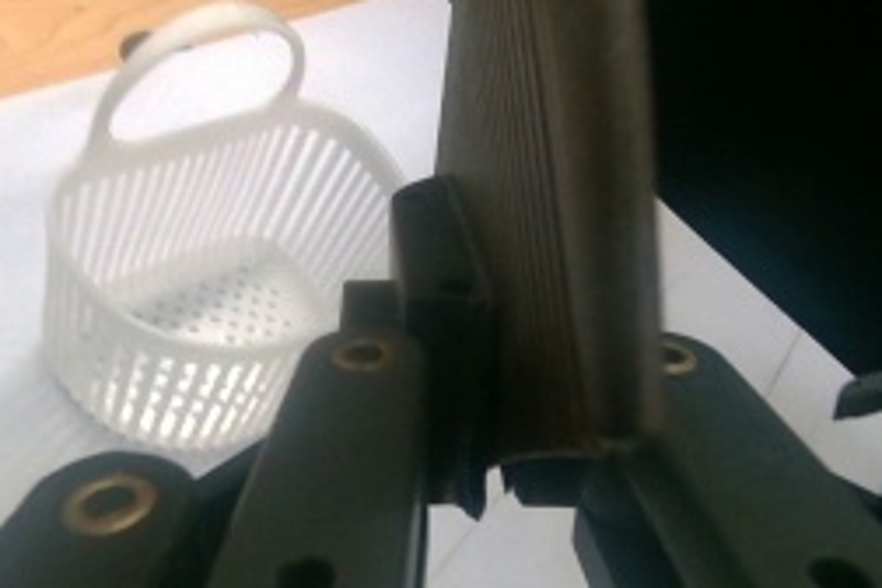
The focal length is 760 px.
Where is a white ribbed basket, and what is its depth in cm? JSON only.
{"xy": [222, 218], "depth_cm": 33.8}
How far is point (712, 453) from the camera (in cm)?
6.8
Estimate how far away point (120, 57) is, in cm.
43.8
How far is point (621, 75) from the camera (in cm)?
6.0
